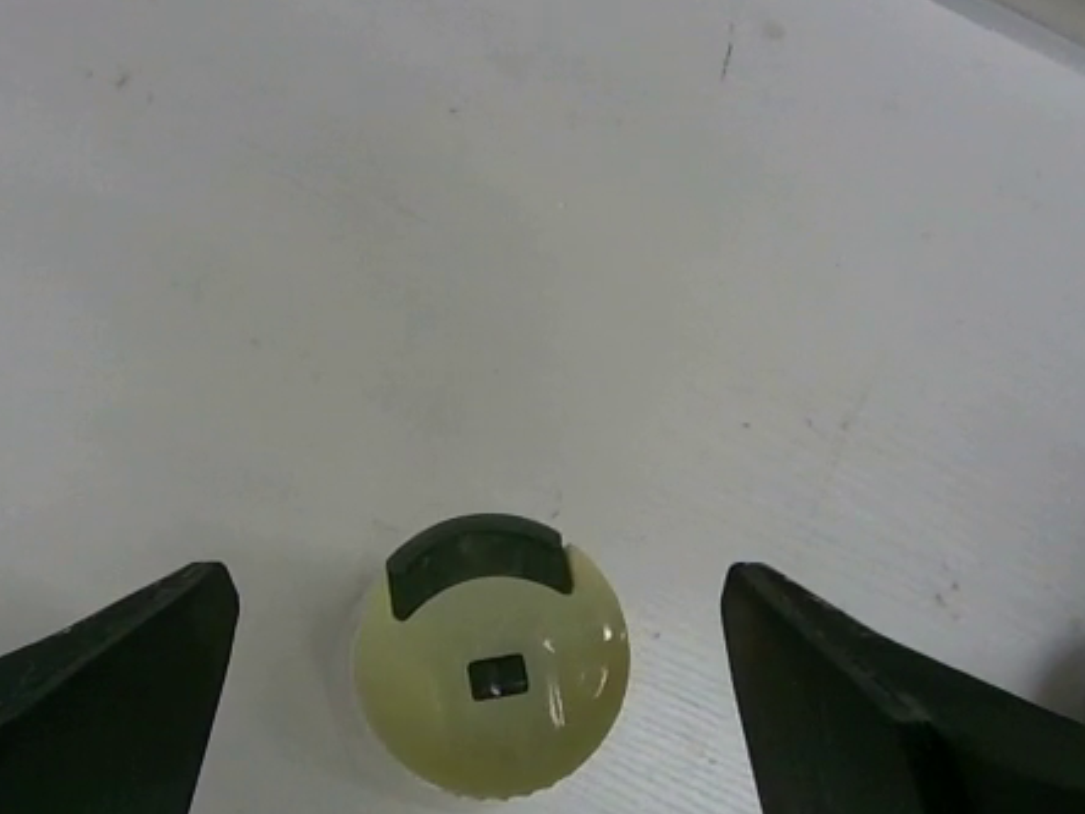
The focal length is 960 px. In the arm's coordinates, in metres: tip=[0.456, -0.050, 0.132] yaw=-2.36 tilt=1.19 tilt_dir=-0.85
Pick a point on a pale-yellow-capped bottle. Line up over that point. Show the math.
Pale-yellow-capped bottle: at (492, 688)
Spot straight below the gripper: (466, 598)
Error right in the image: about 0.004 m
Error up in the image: about -0.014 m
Image right, in the arm's axes = (cos(yaw), sin(yaw)) = (cos(-2.36), sin(-2.36)) = (-0.710, -0.704)
Image up, in the arm's axes = (-sin(yaw), cos(yaw)) = (0.704, -0.710)
Move = error right * image right + error up * image up = 0.004 * (-0.710, -0.704) + (-0.014) * (0.704, -0.710) = (-0.013, 0.007) m
Goal = tip + move = (0.456, -0.050) + (-0.013, 0.007) = (0.443, -0.043) m
Distance to move = sqrt((-0.013)^2 + 0.007^2) = 0.015 m
Lined up to begin with (within 0.02 m)? 0.015 < 0.02, so yes
